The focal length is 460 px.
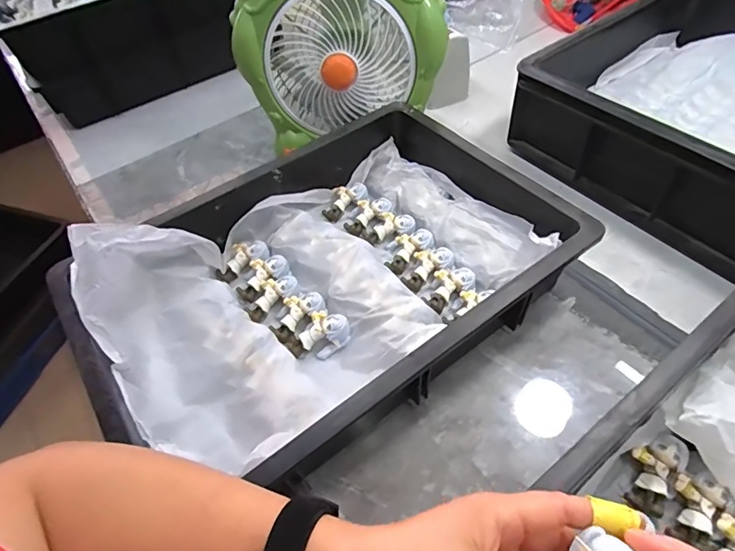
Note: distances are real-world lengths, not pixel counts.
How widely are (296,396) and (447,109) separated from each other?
20.05 inches

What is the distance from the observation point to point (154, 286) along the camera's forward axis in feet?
1.565

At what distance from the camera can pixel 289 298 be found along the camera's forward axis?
48.4 centimetres

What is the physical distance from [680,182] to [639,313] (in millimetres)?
141

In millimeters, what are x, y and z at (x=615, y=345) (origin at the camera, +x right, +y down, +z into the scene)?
(242, 68, 449)

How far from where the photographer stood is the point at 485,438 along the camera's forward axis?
1.329ft

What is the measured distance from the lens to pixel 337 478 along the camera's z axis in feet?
1.291

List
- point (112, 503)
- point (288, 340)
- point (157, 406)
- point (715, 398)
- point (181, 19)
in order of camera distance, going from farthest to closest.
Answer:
point (181, 19)
point (288, 340)
point (157, 406)
point (715, 398)
point (112, 503)

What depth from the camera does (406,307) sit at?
451mm

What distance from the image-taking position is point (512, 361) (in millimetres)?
447

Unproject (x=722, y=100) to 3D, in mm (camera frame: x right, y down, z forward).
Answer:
(474, -234, 615)

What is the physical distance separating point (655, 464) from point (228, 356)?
0.373 metres

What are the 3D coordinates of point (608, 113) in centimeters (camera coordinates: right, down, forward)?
(25.9, -17.5, 49.7)

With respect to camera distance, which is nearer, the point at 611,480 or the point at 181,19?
the point at 611,480

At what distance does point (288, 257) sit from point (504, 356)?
0.251 m

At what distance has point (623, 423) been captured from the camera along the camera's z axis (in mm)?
314

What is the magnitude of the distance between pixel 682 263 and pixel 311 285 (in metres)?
0.407

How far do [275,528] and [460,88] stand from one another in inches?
26.16

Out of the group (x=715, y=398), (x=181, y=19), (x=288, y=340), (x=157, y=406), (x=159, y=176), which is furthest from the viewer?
(x=181, y=19)

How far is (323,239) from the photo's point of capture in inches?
20.63

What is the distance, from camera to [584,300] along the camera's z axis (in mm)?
483

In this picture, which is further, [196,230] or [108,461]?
[196,230]

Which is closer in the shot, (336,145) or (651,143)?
(651,143)
